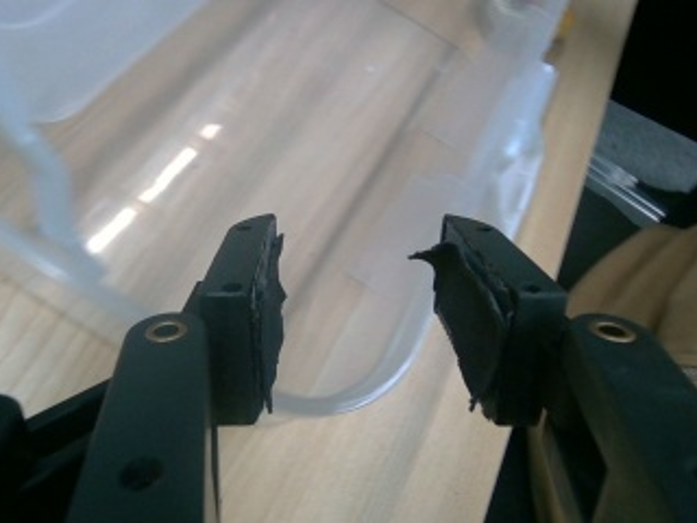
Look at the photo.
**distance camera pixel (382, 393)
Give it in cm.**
23.7 cm

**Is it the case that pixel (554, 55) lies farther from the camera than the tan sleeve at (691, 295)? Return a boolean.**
true

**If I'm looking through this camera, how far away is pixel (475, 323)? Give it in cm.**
9.0 cm

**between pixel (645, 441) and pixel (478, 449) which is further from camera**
pixel (478, 449)

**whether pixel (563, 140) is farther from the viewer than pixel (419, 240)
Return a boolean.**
true

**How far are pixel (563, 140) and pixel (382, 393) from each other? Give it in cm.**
23.9 cm

